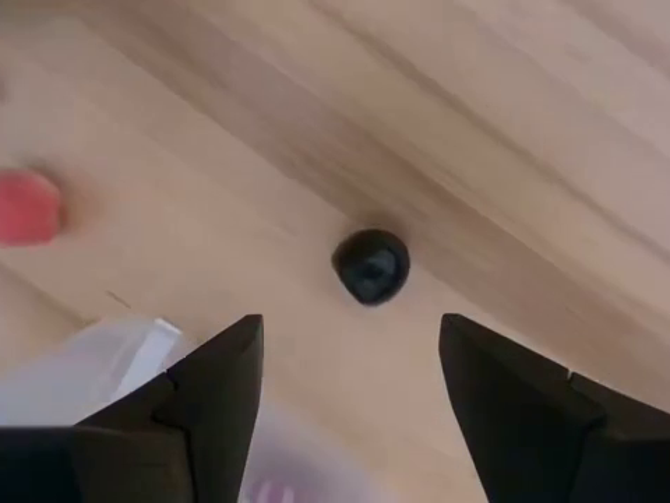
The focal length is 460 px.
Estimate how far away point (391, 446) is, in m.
0.198
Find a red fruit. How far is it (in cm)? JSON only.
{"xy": [14, 208], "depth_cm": 16.7}
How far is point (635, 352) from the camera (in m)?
0.162
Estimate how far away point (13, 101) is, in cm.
17.4
